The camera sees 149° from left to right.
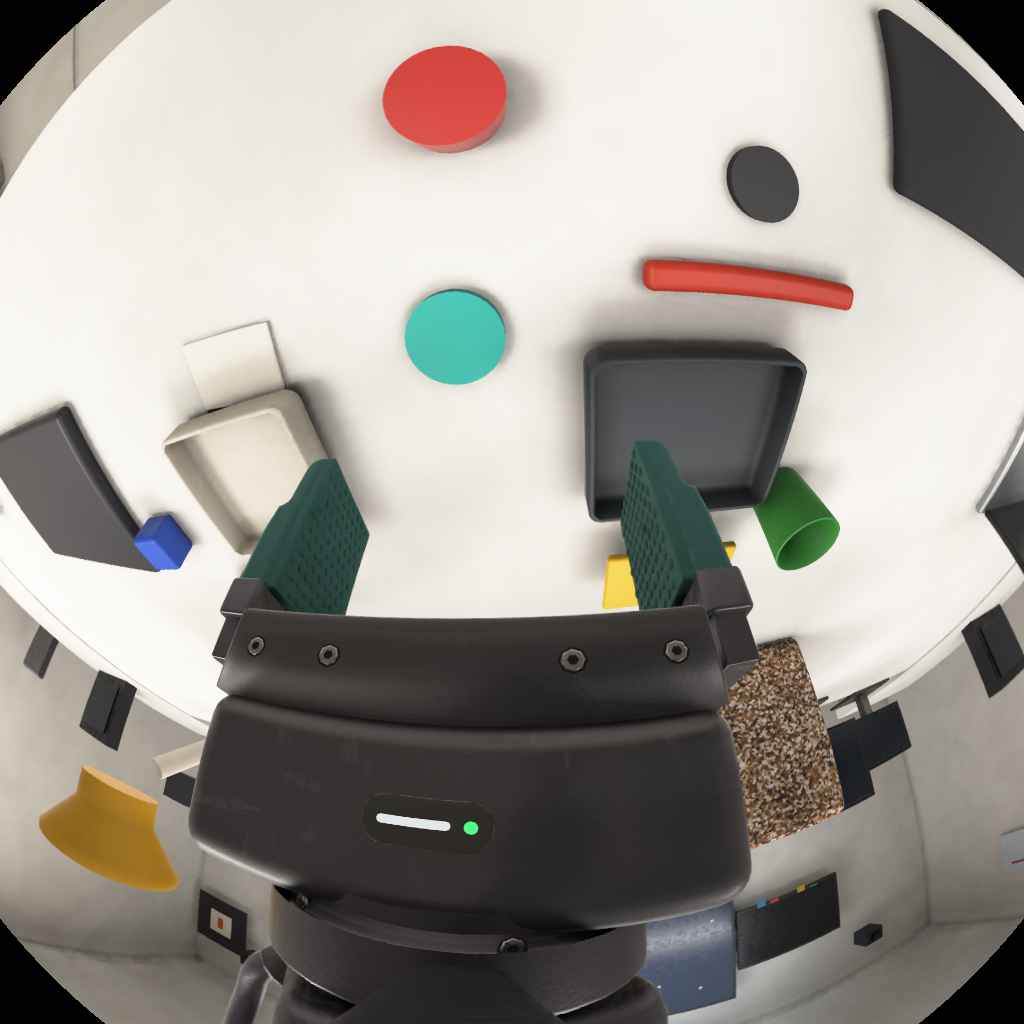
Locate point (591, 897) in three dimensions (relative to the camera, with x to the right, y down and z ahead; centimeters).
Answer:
(1.0, 5.0, 3.3)

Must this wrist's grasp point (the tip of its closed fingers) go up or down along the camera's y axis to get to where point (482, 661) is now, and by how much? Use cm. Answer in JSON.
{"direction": "down", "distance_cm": 3.1}

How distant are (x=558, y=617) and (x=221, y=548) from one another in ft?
1.374

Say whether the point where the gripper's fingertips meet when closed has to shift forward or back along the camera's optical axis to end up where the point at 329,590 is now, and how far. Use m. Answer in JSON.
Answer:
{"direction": "back", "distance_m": 0.019}

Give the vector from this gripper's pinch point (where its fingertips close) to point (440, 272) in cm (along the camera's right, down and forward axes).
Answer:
(-2.9, -12.0, 4.9)

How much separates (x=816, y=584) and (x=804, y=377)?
1.142 feet

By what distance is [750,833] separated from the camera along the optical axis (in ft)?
1.014

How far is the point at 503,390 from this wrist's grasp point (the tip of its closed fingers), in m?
0.120

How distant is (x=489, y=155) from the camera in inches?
5.32

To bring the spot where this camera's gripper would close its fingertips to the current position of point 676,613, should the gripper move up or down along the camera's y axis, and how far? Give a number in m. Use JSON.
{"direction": "down", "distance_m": 0.025}

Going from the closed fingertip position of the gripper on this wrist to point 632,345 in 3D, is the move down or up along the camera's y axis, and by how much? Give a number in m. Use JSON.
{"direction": "up", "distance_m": 0.085}

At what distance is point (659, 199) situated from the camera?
0.147 m

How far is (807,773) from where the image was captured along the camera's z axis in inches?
13.41

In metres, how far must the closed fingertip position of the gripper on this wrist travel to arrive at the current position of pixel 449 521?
0.184

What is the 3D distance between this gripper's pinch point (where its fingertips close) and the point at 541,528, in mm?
189

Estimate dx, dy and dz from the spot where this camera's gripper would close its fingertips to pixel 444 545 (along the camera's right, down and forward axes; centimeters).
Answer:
(-4.8, 3.5, 19.9)

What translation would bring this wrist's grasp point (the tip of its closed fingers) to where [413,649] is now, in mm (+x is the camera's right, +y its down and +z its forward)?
(-8, 30, -67)

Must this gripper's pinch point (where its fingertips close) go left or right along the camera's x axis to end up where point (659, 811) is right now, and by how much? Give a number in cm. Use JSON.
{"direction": "right", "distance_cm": 2.9}

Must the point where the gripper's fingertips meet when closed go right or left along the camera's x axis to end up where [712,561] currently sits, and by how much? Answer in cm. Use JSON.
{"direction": "right", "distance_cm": 5.4}

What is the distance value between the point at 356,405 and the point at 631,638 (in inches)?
9.03
